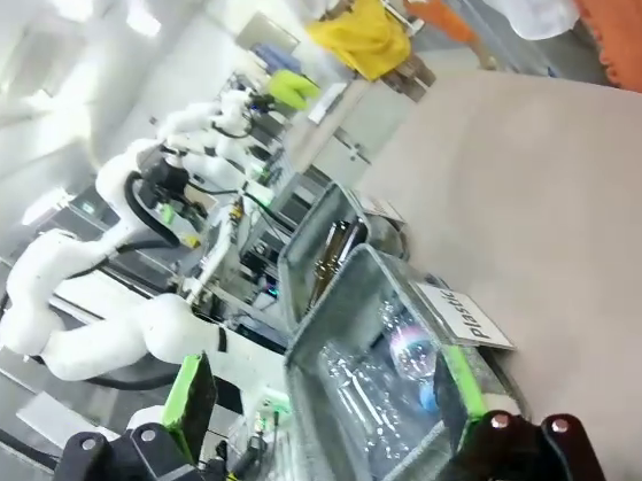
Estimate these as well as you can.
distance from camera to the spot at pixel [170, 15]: 401 cm
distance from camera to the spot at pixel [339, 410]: 53 cm
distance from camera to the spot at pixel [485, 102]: 67 cm
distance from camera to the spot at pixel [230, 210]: 272 cm
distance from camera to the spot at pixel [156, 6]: 350 cm
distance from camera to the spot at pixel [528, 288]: 40 cm
